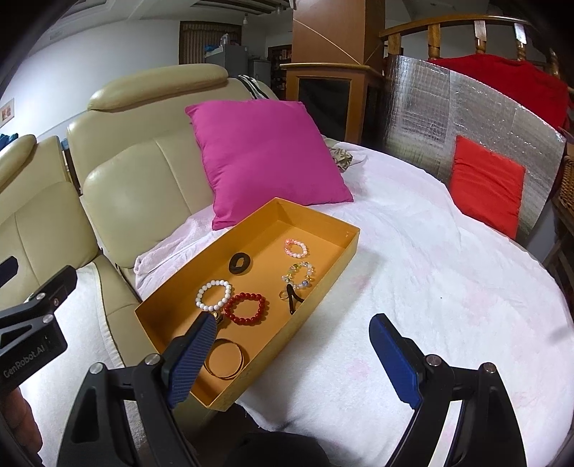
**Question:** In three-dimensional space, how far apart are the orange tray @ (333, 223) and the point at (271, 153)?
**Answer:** 22.6 centimetres

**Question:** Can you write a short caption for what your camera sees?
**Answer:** An orange tray of bracelets rests on a white-covered seat near bright cushions.

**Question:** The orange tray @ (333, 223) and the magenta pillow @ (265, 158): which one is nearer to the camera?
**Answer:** The orange tray

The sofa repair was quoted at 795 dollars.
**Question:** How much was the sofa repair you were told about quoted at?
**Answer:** The sofa repair was quoted at 795 dollars.

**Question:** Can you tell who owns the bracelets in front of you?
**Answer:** No, I can't tell who owns them.

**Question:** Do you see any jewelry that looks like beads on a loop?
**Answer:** Yes, there are several beaded loops in view.

